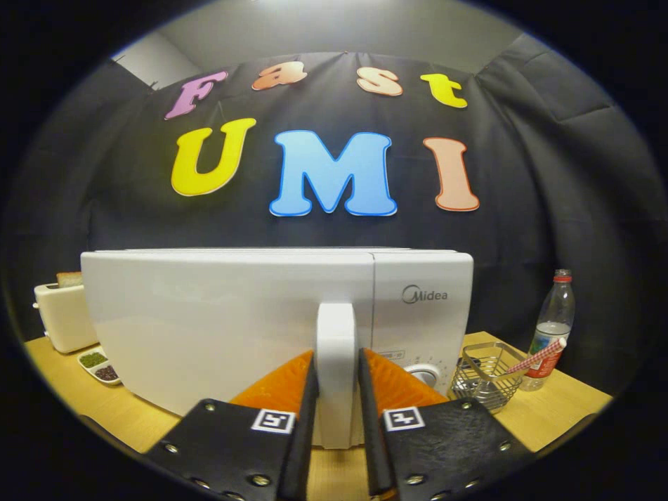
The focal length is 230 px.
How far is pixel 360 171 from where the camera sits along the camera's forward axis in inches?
23.73

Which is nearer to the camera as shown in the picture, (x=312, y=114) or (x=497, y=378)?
(x=497, y=378)

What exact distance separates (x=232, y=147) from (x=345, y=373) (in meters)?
0.75

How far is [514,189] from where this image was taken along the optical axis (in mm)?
571

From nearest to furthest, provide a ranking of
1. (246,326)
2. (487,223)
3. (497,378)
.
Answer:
(246,326)
(497,378)
(487,223)

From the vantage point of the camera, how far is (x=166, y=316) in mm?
130

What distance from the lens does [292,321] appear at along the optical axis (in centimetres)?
12.8

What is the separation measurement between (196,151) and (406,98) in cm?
76.9

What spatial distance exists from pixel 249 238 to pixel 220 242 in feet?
0.29

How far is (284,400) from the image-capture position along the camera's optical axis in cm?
7.6

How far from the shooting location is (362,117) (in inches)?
24.55

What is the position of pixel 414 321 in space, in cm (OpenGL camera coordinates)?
(4.9, -4.9, -12.9)

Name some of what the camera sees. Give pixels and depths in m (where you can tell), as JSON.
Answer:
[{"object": "small divided dish", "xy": [100, 365]}, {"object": "wire basket", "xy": [488, 374]}, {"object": "microwave", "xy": [277, 322], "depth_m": 0.128}, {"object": "wooden bench", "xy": [550, 413]}, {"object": "clear plastic bottle", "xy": [550, 329]}, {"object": "control panel", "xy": [423, 315], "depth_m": 0.129}]

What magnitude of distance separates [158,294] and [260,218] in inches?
19.11

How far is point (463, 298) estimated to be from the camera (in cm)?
13.0

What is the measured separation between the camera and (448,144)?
615mm

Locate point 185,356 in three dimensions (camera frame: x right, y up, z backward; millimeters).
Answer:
(-114, -90, -130)
